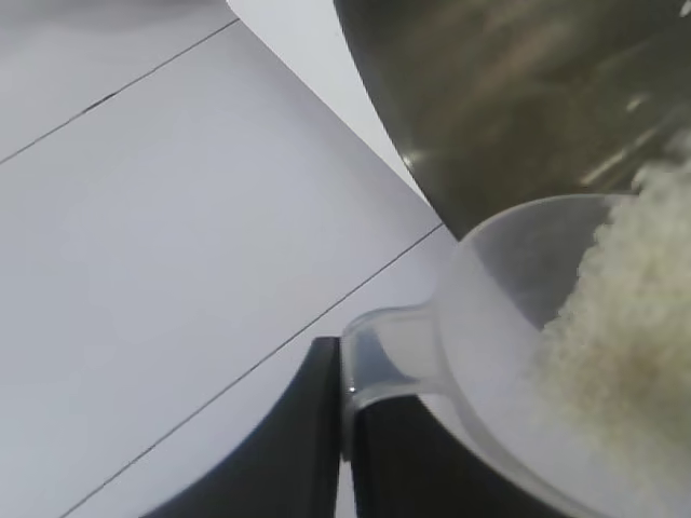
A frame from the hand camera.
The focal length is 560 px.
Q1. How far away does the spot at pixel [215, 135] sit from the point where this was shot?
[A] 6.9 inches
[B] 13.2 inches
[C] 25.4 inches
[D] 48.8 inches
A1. C

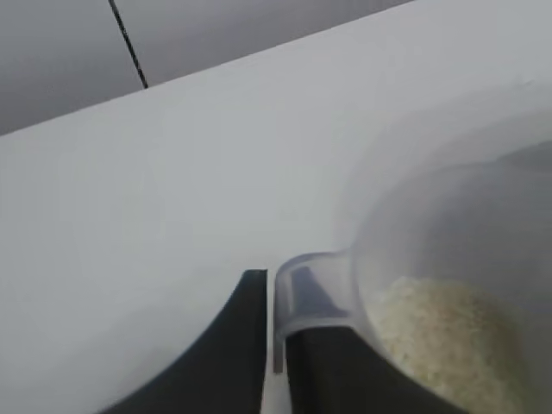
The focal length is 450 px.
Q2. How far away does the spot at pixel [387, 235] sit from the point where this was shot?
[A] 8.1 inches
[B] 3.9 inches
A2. A

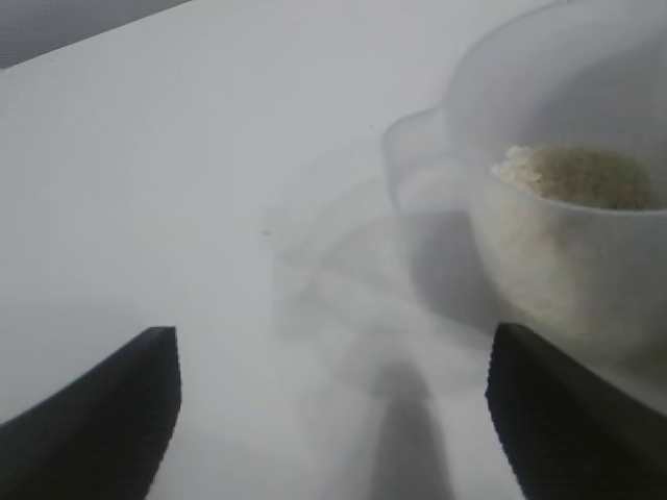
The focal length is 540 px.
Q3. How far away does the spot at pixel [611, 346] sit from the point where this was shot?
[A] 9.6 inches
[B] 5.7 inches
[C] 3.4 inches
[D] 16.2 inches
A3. B

